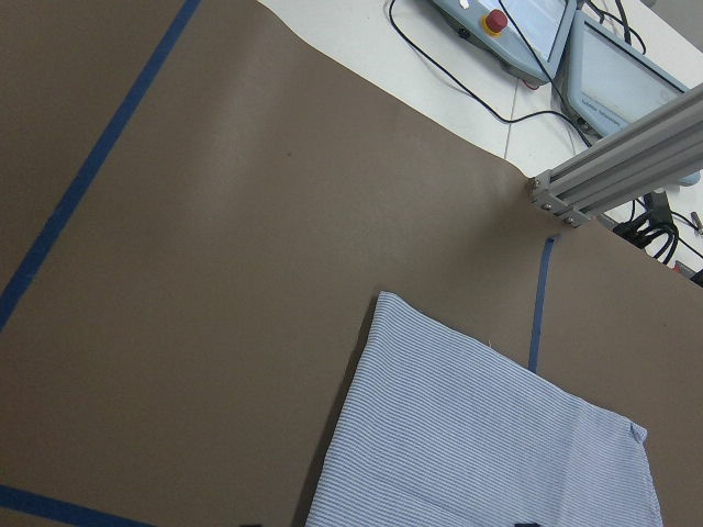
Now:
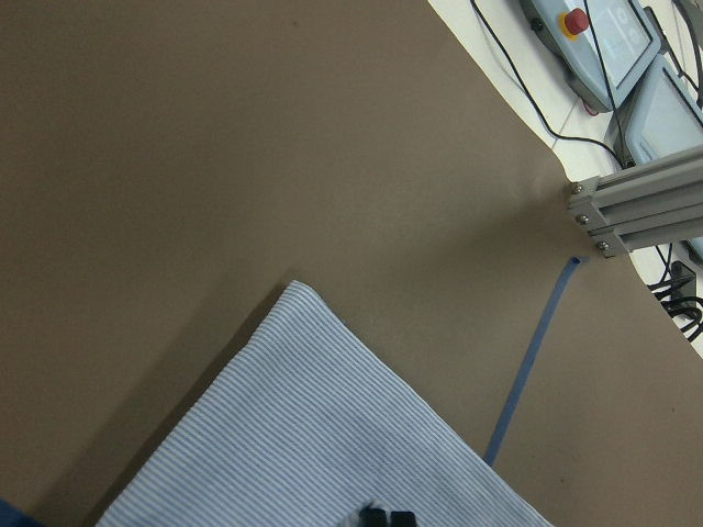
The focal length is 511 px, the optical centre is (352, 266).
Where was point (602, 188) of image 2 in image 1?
[554, 179]
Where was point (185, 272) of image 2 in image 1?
[283, 365]
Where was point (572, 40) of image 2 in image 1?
[497, 36]
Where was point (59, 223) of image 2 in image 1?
[199, 365]
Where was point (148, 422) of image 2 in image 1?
[297, 471]
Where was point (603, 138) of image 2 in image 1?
[550, 105]
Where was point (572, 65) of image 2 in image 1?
[504, 57]
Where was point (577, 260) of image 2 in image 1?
[551, 240]
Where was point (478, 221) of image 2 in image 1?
[467, 241]
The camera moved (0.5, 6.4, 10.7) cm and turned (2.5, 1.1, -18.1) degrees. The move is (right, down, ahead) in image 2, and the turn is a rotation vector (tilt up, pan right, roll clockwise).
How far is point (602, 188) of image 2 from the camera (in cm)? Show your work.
Same point in image 1: (554, 179)
Lens distortion: small
With the camera's turn undone = (554, 179) rotated by (-2.5, -1.1, 18.1) degrees = (555, 267)
Shift in y = 267 - 188 = 79 px
Pixels from centre = 267 - 266 = 1 px
Depth = (focal length * move down - pixels from centre * move ahead) / shift = (511 * 6.4 - 1 * 10.7) / 79 = (3270.4 - 10.7) / 79 = 3259.7 / 79 = 41.3 cm
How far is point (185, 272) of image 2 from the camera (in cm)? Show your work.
Same point in image 1: (283, 365)
Lens distortion: small
With the camera's turn undone = (283, 365) rotated by (-2.5, -1.1, 18.1) degrees = (241, 360)
Shift in y = 360 - 272 = 88 px
Pixels from centre = 360 - 266 = 94 px
Depth = (focal length * move down - pixels from centre * move ahead) / shift = (511 * 6.4 - 94 * 10.7) / 88 = (3270.4 - 1005.8) / 88 = 2264.6 / 88 = 25.7 cm
